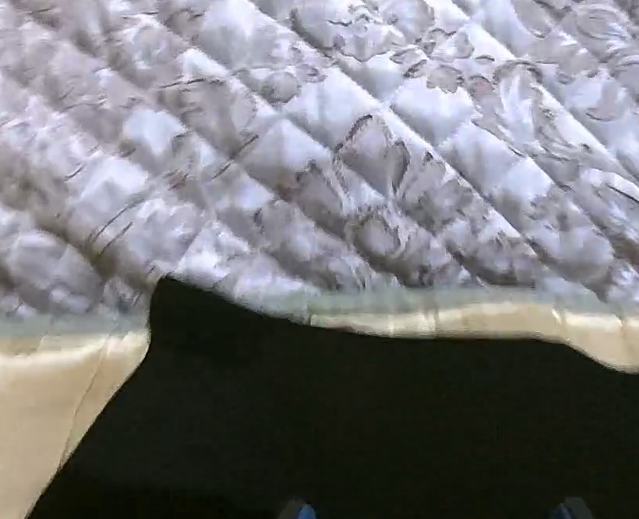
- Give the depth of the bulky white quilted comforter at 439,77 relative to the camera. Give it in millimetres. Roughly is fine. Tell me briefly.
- Roughly 220 mm.
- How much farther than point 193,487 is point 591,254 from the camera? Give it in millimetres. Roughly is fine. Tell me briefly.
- Just about 82 mm.
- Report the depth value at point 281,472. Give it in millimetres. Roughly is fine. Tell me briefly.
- Depth: 155 mm.
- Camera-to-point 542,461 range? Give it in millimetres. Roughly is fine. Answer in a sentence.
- It's roughly 143 mm from the lens.
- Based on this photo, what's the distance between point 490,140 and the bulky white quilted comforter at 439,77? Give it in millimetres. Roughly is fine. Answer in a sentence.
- The distance is about 41 mm.
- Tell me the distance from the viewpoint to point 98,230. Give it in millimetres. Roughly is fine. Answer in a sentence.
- It's roughly 247 mm from the lens.
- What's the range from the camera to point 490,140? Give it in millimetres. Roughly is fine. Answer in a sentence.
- I'd estimate 226 mm.
